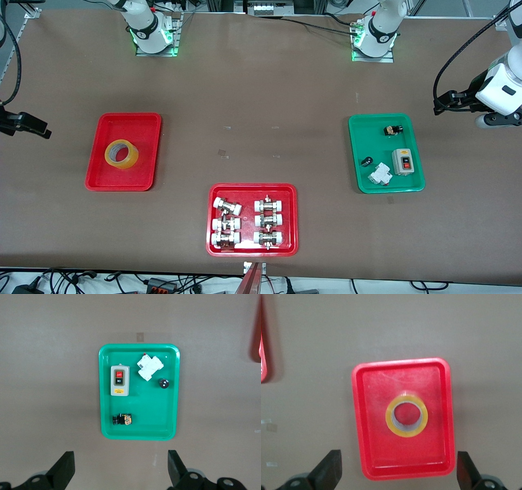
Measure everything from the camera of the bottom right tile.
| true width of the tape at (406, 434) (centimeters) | 11.0 |
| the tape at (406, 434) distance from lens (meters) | 0.522 |
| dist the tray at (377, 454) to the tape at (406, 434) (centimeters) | 12.8 |
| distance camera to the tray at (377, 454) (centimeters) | 57.9 |
